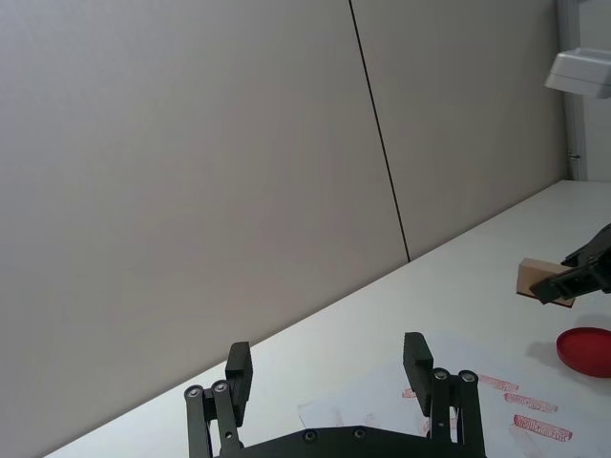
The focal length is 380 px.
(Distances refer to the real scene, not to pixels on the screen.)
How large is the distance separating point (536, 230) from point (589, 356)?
1.086 ft

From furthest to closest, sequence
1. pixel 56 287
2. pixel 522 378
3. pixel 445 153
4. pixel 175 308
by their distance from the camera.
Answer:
pixel 445 153, pixel 175 308, pixel 56 287, pixel 522 378

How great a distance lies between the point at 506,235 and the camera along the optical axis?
65.2 centimetres

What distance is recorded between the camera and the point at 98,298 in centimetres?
44.7

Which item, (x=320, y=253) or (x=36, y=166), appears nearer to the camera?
(x=36, y=166)

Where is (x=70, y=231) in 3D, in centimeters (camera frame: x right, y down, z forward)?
(-26.9, 0.9, 42.3)

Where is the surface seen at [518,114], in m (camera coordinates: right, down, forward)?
(0.412, -0.212, 0.725)

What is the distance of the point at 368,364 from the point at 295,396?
92mm

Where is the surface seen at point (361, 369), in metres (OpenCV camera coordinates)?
(0.063, 0.170, 0.436)

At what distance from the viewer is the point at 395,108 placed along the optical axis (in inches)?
23.38

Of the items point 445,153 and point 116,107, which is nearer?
point 116,107

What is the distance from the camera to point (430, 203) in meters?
0.66

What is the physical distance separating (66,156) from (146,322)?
0.715ft

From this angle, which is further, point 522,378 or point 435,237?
point 435,237

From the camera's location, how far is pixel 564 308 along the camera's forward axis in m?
0.44

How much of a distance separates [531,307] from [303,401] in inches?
11.71

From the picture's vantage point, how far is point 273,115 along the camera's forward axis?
50.7 centimetres

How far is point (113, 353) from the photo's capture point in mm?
464

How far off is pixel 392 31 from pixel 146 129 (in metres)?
0.39

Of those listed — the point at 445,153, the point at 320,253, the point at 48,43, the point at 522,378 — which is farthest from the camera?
the point at 445,153

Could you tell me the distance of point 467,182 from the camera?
2.269 ft

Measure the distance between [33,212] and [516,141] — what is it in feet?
2.62

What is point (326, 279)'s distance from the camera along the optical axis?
0.59 metres
